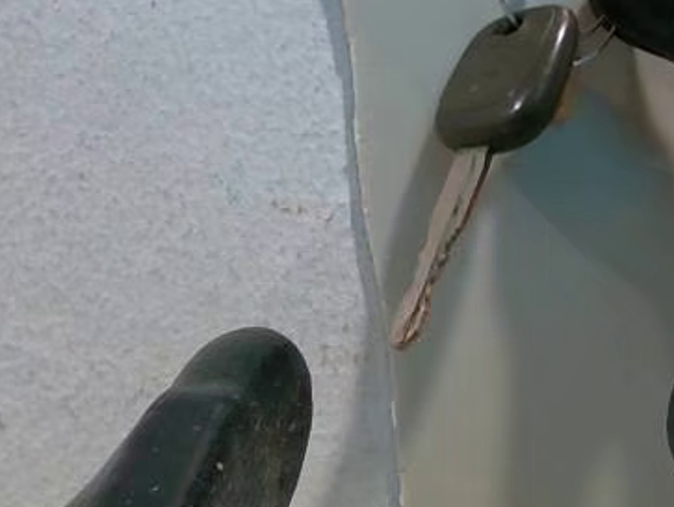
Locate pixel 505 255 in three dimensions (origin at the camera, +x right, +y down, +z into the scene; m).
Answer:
(0.042, 0.000, 0.187)

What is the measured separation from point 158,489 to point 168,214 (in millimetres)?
132

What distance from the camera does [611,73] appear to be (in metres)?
0.173

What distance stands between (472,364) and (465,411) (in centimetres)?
1.4

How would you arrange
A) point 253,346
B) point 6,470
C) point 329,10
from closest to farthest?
point 253,346 < point 329,10 < point 6,470

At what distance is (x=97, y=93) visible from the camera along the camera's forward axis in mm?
186

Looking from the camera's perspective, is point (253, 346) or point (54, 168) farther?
point (54, 168)

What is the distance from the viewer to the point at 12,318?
7.81 inches

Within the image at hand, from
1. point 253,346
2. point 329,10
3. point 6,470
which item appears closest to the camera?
point 253,346

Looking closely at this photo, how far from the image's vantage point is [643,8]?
149 millimetres

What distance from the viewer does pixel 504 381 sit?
0.196m

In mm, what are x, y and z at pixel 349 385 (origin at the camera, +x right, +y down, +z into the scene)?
(4, 35, 201)

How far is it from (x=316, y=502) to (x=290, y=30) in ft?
0.406

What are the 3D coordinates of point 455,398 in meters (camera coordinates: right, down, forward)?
(0.032, 0.039, 0.199)

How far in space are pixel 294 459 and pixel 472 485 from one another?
125mm

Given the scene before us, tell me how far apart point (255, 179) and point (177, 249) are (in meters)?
0.026

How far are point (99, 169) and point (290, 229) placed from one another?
0.047 m

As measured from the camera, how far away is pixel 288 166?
188 mm

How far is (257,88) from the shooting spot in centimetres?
18.4

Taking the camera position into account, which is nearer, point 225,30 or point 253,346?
point 253,346

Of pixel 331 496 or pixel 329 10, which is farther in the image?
pixel 331 496

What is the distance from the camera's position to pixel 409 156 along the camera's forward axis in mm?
183

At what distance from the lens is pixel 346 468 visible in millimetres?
207
